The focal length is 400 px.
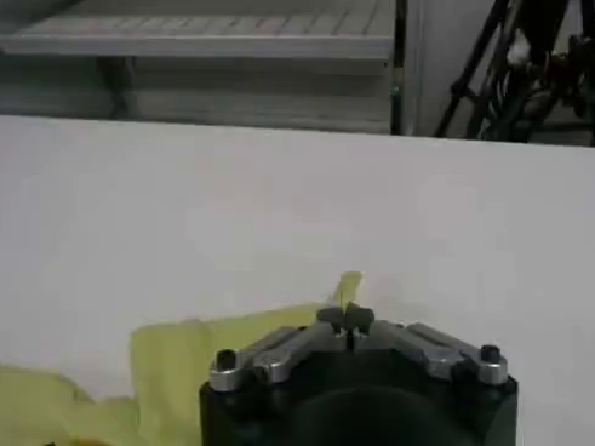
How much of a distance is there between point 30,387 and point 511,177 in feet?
1.08

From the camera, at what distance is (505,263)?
230mm

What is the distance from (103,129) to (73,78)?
95.4 centimetres

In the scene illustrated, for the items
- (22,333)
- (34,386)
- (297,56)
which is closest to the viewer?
(34,386)

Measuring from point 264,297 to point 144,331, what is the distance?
0.07m

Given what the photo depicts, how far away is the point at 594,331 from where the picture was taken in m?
0.19

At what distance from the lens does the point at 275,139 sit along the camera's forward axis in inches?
14.63

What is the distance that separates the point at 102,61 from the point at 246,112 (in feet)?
1.52

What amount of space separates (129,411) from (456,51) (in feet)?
3.99

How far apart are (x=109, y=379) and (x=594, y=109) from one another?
3.319ft

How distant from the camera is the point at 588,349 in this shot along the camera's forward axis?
0.18m

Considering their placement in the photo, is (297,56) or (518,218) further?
(297,56)

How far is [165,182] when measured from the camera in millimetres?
341

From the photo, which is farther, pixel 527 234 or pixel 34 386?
pixel 527 234

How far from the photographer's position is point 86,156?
38.8 centimetres

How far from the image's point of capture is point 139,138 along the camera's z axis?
0.40 m

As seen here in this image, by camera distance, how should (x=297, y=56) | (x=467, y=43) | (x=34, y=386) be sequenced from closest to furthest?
(x=34, y=386) < (x=297, y=56) < (x=467, y=43)

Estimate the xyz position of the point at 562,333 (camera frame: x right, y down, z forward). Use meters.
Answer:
(0.136, 0.057, 0.192)

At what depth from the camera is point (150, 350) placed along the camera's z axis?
8.68 inches

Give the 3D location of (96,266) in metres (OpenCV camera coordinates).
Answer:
(-0.131, 0.028, 0.276)

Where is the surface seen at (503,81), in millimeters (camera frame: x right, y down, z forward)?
(420, -288, 784)

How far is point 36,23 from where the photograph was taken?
3.437ft

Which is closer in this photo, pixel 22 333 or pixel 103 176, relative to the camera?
pixel 22 333
